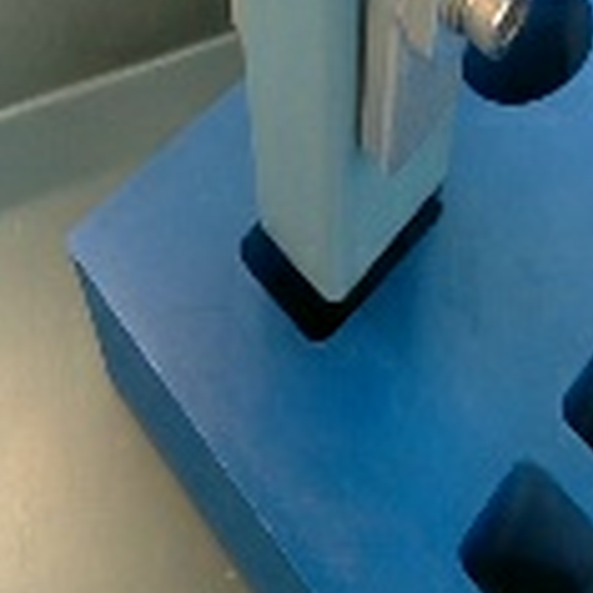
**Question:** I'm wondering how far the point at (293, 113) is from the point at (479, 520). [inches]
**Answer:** 2.8

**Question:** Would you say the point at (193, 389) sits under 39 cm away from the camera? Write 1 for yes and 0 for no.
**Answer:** 1

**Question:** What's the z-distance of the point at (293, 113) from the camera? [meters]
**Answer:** 0.144

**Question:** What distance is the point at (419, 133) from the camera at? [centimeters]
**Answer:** 14.5

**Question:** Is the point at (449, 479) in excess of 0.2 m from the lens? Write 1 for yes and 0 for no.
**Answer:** 0

